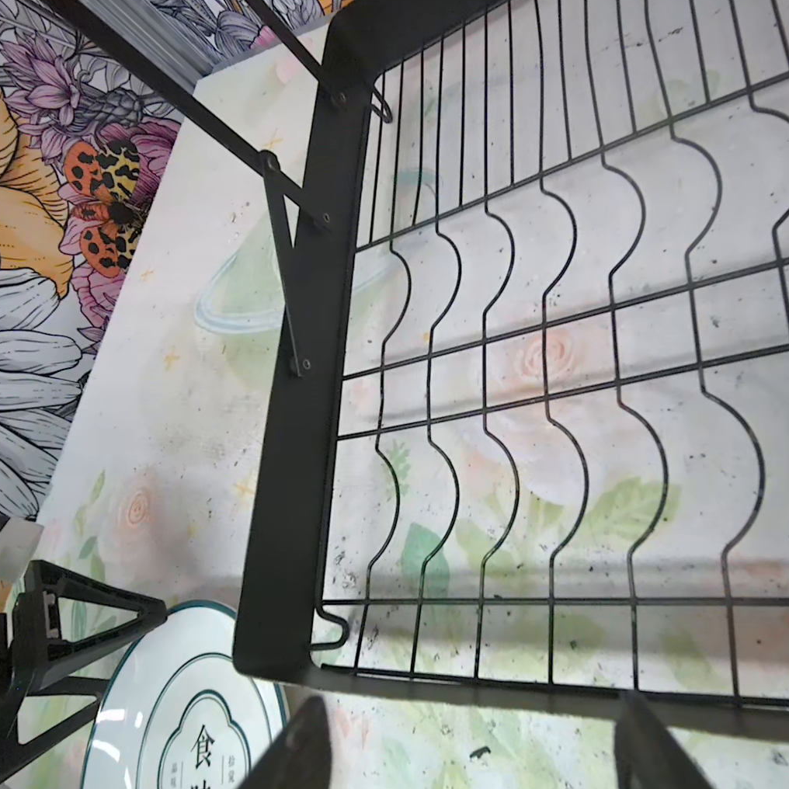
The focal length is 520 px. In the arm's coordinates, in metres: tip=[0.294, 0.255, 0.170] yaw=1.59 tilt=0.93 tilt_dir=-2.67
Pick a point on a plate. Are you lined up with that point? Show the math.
Plate: pixel (187, 726)
Spot straight below the gripper: (651, 664)
Error right in the picture ≈ -0.311 m
Error up in the picture ≈ -0.045 m
Picture right, in the arm's axes = (cos(yaw), sin(yaw)) = (cos(1.59), sin(1.59)) = (-0.019, 1.000)
Picture up, in the arm's axes = (-sin(yaw), cos(yaw)) = (-1.000, -0.019)
Move = error right × picture right + error up × picture up = -0.311 × (-0.019, 1.000) + (-0.045) × (-1.000, -0.019) = (0.051, -0.310) m
Target = tip + move = (0.294, 0.255) + (0.051, -0.310) = (0.345, -0.055) m
Distance to move = √(0.051² + (-0.310)²) = 0.314 m
Lined up (within 0.02 m)? 0.314 ≥ 0.02, so no
